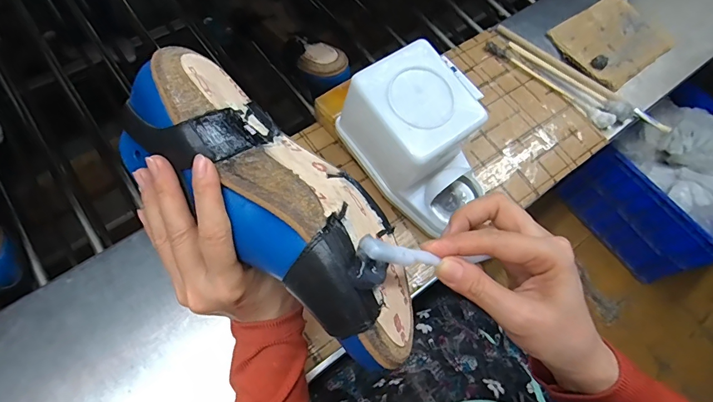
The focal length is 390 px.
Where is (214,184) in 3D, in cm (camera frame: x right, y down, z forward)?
(-7.9, -0.9, 21.9)

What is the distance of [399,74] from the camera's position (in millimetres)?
375

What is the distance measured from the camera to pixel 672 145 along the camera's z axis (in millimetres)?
1127

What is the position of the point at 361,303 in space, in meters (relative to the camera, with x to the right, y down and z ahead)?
(0.002, 0.052, 0.200)

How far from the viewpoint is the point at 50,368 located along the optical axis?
37.1cm

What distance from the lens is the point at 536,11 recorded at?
618mm

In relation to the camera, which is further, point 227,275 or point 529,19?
point 529,19

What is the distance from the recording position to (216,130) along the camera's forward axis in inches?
8.90

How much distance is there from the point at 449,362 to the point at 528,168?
252 millimetres

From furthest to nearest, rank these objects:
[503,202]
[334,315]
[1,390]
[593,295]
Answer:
1. [593,295]
2. [1,390]
3. [503,202]
4. [334,315]

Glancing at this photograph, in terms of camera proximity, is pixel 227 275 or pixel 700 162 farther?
pixel 700 162

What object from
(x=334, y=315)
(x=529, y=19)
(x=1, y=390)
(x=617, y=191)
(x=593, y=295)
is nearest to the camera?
(x=334, y=315)

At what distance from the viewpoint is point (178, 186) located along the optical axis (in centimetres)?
23.4

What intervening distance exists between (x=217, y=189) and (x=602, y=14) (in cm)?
68.4

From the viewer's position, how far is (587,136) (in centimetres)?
52.2

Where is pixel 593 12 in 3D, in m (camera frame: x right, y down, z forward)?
(0.377, -0.300, 0.625)

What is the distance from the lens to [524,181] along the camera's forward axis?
1.589ft

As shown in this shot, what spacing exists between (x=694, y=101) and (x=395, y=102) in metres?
1.370

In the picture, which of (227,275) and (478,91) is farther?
(478,91)

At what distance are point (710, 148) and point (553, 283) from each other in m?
1.298

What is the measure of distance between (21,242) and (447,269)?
49.0 centimetres

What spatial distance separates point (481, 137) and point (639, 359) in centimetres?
126.9

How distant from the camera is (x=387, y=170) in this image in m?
0.426
